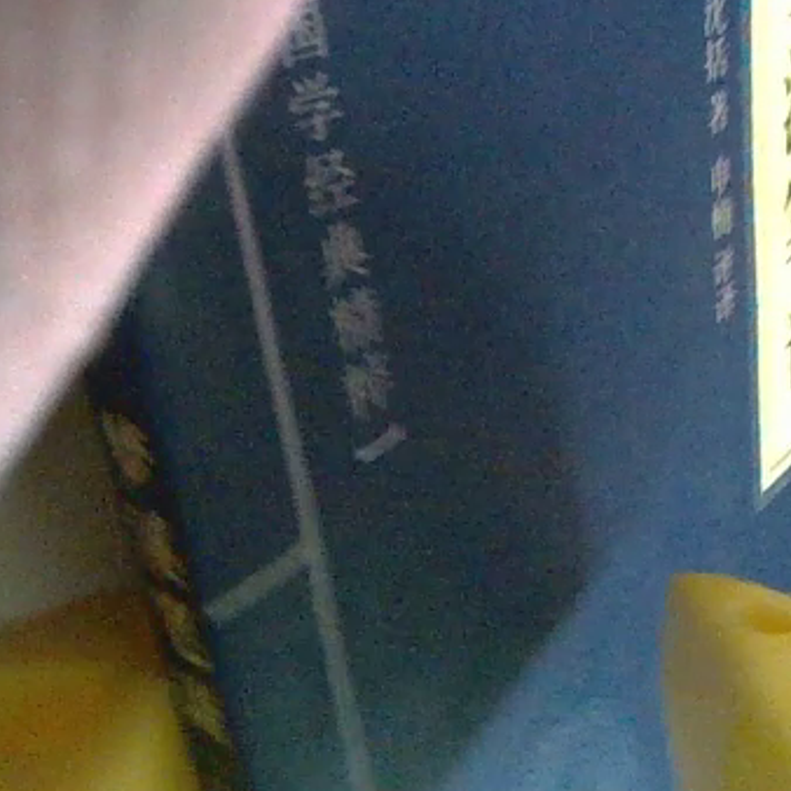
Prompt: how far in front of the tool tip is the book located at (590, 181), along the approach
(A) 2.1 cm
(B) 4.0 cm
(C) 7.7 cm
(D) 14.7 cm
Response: A

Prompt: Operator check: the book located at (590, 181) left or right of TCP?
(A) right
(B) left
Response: A

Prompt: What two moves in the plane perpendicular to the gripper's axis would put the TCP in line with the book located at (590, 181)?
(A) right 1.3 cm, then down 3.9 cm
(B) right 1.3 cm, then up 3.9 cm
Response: B

